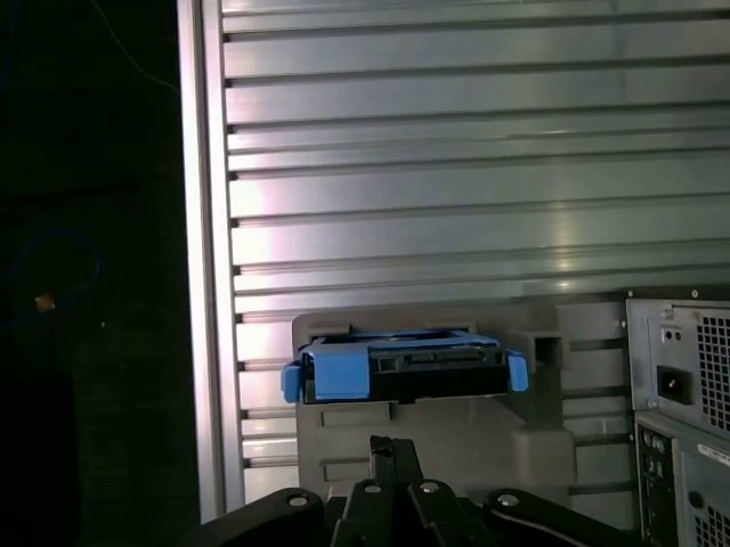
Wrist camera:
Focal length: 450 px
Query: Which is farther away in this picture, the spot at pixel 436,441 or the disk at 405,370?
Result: spot at pixel 436,441
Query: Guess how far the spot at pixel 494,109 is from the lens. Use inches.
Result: 15.0
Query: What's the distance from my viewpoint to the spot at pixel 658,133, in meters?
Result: 0.384
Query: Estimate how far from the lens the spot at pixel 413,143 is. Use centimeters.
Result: 38.0
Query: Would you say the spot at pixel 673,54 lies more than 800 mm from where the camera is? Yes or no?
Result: no
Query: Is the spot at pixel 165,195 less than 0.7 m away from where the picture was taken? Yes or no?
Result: no
